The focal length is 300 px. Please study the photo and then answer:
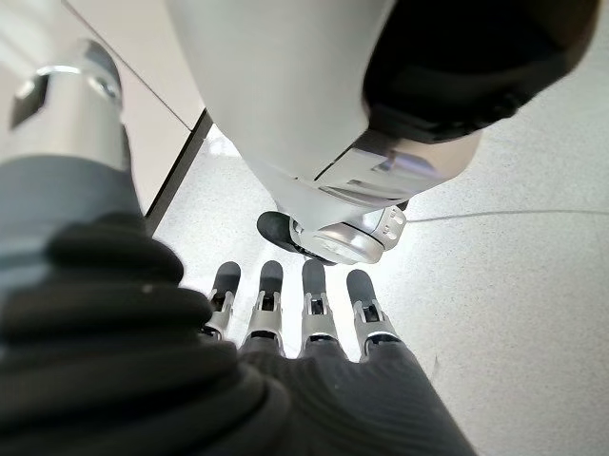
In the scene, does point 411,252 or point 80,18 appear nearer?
point 80,18

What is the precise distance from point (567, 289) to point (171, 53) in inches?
31.05

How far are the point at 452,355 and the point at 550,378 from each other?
0.173 meters

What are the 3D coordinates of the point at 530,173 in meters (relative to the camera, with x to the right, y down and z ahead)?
(0.481, -0.073, 0.597)

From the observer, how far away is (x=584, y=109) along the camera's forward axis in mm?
626

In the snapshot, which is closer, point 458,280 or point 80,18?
point 80,18

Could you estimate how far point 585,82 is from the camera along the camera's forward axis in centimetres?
63.8

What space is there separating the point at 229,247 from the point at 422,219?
37.3cm

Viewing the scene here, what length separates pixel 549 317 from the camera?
1.821 ft

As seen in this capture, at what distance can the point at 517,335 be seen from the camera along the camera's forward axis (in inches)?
21.67

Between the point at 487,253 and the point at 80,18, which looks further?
the point at 487,253

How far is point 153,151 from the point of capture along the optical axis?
49.2cm

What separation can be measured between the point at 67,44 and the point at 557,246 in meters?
0.816

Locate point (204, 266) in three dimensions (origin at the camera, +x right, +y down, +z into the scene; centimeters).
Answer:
(-15.1, 10.6, 57.0)

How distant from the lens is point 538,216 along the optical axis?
58.4 cm

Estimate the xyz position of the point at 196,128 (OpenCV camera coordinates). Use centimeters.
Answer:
(-16.6, -15.7, 57.4)

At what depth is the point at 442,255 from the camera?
0.570m

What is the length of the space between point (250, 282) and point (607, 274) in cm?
66.5

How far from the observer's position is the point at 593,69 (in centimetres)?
64.3

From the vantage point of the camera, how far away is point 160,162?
517 mm

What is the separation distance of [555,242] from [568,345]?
183mm
